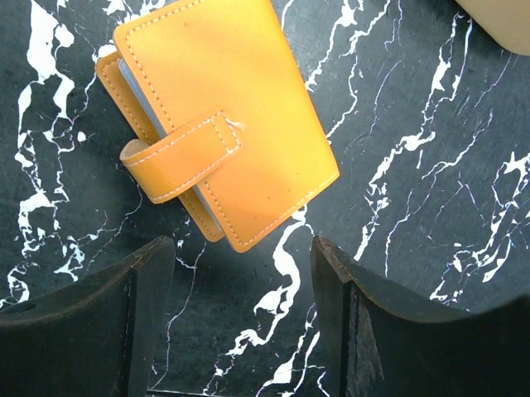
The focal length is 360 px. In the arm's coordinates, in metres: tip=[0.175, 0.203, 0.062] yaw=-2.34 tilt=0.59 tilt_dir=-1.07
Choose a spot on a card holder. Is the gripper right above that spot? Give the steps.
Card holder: at (230, 152)
Going straight down, the gripper lands at: (235, 233)
Gap right in the image ≈ -0.002 m
Gap up in the image ≈ 0.036 m
Image right, in the arm's axes = (cos(yaw), sin(yaw)) = (cos(-2.34), sin(-2.34)) = (-0.696, -0.718)
Image up, in the arm's axes = (-sin(yaw), cos(yaw)) = (0.718, -0.696)
Move = gap right * image right + gap up * image up = -0.002 * (-0.696, -0.718) + 0.036 * (0.718, -0.696) = (0.027, -0.024) m
Goal = tip + move = (0.175, 0.203) + (0.027, -0.024) = (0.202, 0.179) m
Length of the move = sqrt(0.027^2 + (-0.024)^2) = 0.036 m
Lined up (within 0.02 m)? 0.036 >= 0.02, so no
